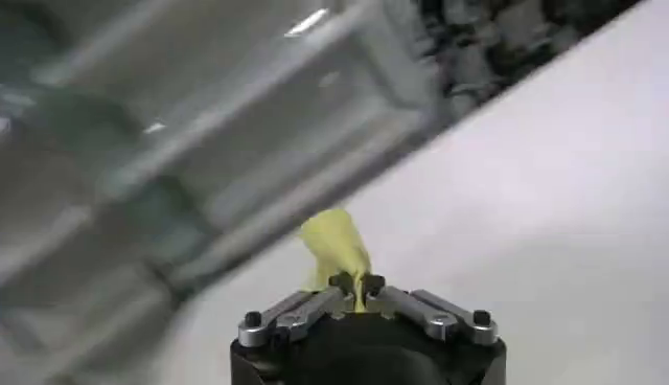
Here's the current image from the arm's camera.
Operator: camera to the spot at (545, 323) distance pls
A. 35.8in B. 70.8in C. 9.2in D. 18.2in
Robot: C. 9.2in
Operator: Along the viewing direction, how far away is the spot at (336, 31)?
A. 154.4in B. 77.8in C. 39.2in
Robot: C. 39.2in
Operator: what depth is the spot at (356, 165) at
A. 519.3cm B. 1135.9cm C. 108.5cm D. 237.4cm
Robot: C. 108.5cm
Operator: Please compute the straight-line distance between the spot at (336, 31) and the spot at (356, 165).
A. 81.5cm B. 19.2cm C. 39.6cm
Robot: C. 39.6cm
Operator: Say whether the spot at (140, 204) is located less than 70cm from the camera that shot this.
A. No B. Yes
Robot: A. No
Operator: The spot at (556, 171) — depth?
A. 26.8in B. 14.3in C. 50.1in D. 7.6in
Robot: B. 14.3in
